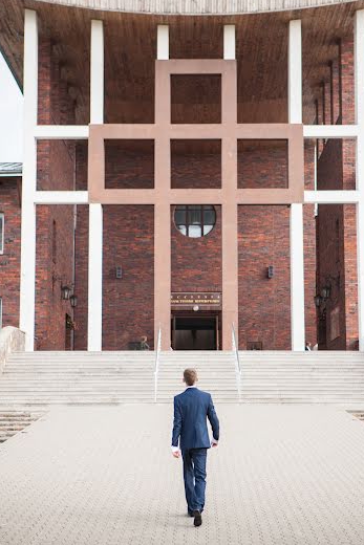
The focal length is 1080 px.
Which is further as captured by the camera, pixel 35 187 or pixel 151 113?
pixel 151 113

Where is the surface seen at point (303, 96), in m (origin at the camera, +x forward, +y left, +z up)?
(34.08, -3.84, 5.54)

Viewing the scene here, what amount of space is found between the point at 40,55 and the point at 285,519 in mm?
21222

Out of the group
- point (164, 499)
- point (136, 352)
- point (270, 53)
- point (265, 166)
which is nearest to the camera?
point (164, 499)

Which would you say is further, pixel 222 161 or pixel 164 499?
pixel 222 161

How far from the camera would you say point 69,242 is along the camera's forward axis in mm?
34247

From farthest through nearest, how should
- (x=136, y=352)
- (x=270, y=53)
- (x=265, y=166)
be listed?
1. (x=265, y=166)
2. (x=270, y=53)
3. (x=136, y=352)

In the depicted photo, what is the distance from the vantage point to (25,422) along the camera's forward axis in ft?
58.8

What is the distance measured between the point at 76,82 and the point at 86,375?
12625 mm

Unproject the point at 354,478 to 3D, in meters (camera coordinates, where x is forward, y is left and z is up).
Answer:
(12.18, -1.93, -2.31)

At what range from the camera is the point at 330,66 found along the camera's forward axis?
31.0 m

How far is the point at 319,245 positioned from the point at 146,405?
1631 cm

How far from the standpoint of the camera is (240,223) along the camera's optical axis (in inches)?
1417

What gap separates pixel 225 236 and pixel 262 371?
229 inches

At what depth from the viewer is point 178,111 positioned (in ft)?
114

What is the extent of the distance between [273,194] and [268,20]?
4.48m

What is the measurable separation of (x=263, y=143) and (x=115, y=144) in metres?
4.89

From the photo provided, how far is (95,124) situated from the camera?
91.7ft

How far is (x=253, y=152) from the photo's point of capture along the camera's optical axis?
36336mm

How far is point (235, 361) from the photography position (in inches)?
918

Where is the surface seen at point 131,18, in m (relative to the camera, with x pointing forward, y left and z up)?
(27.61, 1.29, 6.49)

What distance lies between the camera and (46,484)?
11.9 metres
